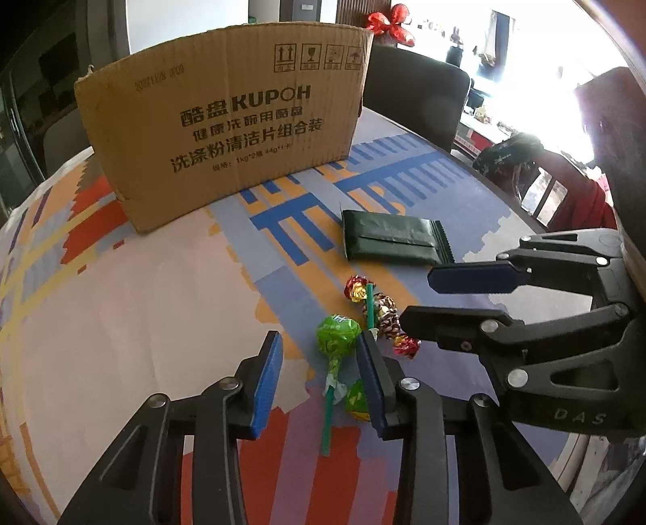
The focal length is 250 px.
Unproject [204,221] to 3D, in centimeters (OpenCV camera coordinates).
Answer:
(-9.7, -4.5, 19.1)

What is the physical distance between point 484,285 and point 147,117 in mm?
229

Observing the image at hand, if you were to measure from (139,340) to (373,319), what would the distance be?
6.05 inches

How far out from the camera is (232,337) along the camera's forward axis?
0.14m

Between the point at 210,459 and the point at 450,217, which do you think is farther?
the point at 450,217

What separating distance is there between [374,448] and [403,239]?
144 mm

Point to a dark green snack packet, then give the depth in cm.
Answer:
[394, 238], 17.9 cm

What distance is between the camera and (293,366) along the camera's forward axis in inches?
5.31

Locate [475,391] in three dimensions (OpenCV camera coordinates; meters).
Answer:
(0.103, 0.078, 0.128)

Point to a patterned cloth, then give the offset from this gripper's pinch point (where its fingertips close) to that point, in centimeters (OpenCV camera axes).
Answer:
(141, 303), offset (-12.9, -1.4, 1.6)

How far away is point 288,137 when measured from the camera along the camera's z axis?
0.19m

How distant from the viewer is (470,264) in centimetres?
11.9

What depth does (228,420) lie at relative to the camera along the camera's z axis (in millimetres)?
63

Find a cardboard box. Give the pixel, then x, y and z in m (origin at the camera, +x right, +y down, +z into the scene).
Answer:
(226, 117), at (-0.068, -0.114, 0.145)

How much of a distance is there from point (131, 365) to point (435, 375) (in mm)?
197

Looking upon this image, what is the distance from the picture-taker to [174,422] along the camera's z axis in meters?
0.06

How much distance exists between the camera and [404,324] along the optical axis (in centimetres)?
11.5

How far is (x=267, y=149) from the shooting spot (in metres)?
0.19

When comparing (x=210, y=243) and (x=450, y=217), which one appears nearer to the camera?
(x=210, y=243)

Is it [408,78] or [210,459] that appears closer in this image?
[210,459]
